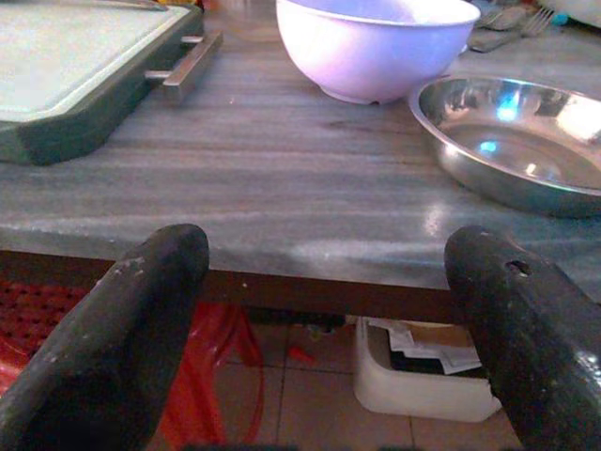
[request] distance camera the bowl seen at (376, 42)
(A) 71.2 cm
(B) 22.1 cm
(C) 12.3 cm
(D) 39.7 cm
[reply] (B)
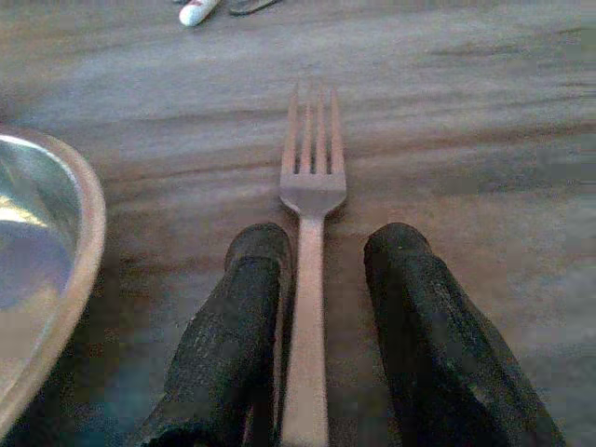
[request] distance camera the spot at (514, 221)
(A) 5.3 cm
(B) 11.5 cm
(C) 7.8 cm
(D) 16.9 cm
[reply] (B)
